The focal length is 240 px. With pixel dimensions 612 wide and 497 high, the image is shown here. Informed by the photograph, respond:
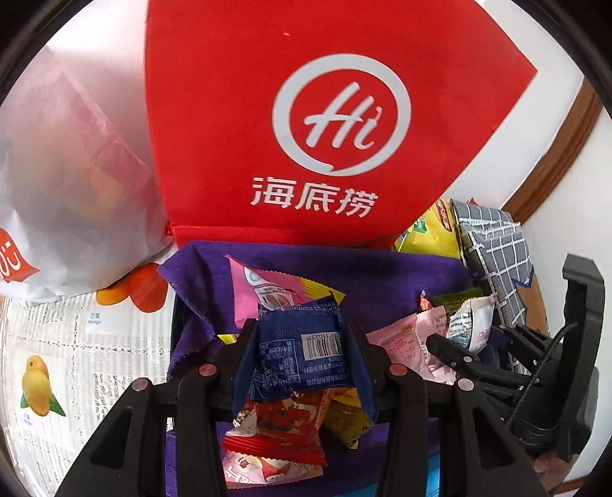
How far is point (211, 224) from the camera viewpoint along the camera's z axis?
0.581 feet

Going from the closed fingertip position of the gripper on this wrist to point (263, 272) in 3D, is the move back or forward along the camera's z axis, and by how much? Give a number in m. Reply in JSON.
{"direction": "forward", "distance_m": 0.023}

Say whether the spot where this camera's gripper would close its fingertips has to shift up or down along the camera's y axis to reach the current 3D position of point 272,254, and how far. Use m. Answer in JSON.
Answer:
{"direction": "up", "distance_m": 0.045}

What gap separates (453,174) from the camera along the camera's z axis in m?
0.153

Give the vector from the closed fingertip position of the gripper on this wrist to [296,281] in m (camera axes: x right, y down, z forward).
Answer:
(-0.004, -0.023, 0.045)

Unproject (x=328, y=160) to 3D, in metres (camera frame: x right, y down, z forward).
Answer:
(0.017, -0.068, 0.141)

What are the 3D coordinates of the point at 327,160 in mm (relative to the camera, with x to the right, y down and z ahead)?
(17, -68, 140)

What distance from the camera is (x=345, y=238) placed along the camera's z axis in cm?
21.4

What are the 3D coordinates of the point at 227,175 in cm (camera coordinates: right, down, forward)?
(-4.8, -5.9, 14.0)

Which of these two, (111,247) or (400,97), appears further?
(111,247)

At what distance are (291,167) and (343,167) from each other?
3.5 cm

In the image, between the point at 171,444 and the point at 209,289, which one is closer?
the point at 171,444

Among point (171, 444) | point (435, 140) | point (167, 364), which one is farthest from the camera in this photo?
point (167, 364)

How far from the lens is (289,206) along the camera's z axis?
17.3 cm

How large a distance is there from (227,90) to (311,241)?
0.479 ft

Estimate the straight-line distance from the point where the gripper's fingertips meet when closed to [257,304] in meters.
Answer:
0.029

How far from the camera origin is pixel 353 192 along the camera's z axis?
16.6 centimetres

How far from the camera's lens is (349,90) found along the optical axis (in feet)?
0.321

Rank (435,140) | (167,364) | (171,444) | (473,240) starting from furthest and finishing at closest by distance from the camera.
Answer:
(473,240)
(167,364)
(435,140)
(171,444)

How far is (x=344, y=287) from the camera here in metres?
0.232

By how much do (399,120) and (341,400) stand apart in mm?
172

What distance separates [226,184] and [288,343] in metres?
0.109

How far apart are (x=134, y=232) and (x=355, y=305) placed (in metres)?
0.216

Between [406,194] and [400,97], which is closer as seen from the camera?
[400,97]

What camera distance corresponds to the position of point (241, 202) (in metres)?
0.163

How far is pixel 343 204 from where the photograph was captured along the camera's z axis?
0.176 metres

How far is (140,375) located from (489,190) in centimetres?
63.9
